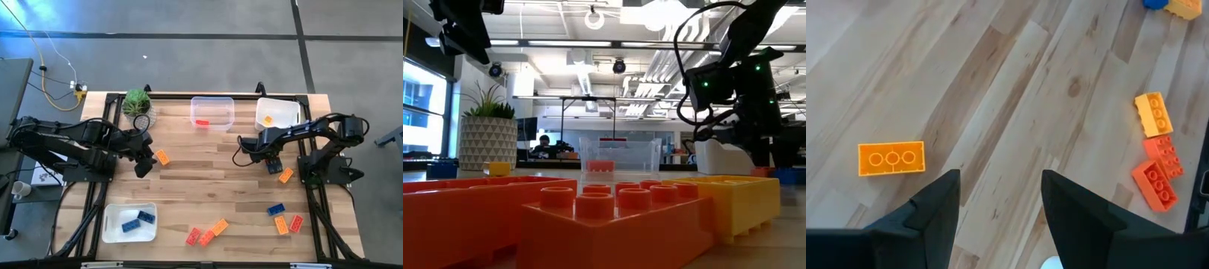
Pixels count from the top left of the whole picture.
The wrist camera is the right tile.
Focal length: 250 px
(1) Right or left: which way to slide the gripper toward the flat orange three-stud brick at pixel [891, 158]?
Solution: left
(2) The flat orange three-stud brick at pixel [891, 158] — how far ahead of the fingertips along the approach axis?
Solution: 13.1 cm
